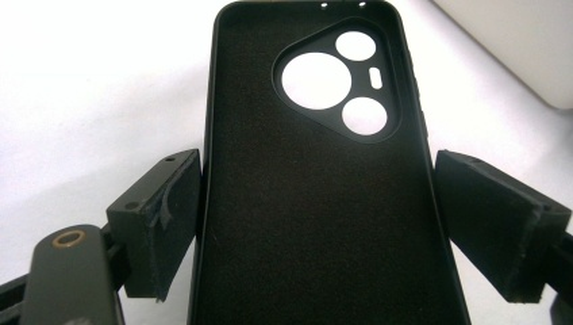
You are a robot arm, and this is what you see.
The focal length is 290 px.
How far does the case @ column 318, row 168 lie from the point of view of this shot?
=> Approx. 3.5 inches
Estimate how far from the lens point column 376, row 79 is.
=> Approx. 4.2 inches
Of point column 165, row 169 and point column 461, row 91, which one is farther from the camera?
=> Point column 461, row 91
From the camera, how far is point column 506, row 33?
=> Approx. 10.8 inches
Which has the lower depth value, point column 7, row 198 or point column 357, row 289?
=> Point column 357, row 289
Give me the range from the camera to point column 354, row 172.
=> Approx. 3.5 inches
